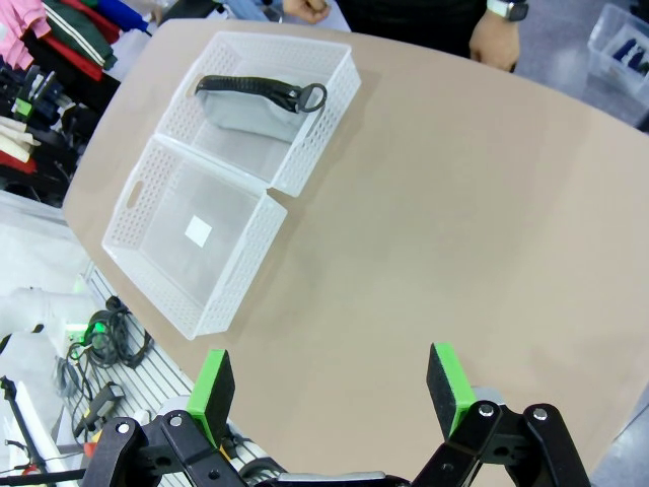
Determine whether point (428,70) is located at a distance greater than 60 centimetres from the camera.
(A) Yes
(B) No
B
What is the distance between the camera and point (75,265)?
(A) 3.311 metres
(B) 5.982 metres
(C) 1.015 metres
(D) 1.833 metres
D
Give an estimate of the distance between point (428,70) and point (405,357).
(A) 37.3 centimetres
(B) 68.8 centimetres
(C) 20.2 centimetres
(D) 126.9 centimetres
A
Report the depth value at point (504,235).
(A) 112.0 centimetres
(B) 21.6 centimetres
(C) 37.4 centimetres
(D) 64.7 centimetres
C
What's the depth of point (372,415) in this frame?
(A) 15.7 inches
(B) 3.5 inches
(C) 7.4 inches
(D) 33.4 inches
A
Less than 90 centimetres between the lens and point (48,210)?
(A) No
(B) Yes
A
